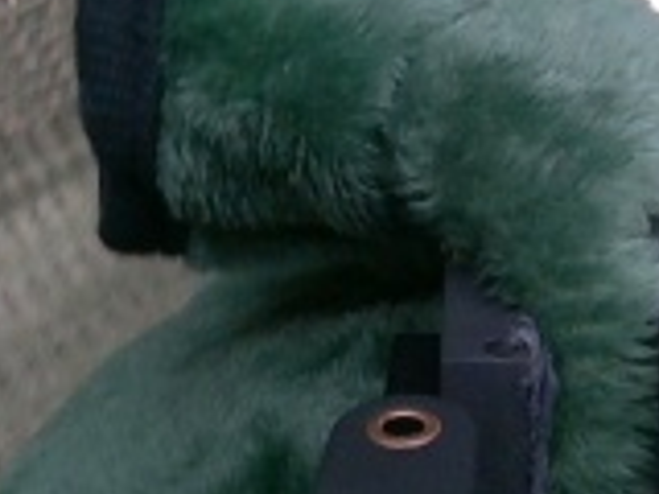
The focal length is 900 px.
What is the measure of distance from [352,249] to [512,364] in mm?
37

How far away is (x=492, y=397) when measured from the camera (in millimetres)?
78

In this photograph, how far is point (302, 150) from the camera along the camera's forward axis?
0.10 m

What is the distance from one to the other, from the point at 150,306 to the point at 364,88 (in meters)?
0.26

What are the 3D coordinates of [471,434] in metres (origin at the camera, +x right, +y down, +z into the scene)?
(0.011, 0.015, 0.070)

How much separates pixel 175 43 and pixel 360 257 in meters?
0.03

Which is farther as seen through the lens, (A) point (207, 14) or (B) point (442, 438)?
(A) point (207, 14)

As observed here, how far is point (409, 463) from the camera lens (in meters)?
0.07

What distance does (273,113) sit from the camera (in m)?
0.10

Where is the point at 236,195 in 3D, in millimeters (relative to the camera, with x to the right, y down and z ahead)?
(-11, -6, 111)

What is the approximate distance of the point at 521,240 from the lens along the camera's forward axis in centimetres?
8.7

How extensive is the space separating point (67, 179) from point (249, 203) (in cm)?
27.3

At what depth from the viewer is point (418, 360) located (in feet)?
0.29

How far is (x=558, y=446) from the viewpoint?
3.25 inches

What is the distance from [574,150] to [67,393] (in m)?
0.28

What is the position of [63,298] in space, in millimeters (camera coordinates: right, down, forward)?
(-95, 19, 348)

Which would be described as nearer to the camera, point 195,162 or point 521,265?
point 521,265

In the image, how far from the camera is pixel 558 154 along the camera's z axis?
0.283 ft

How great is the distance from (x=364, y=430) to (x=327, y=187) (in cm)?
3.4

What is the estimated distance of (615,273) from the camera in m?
0.08
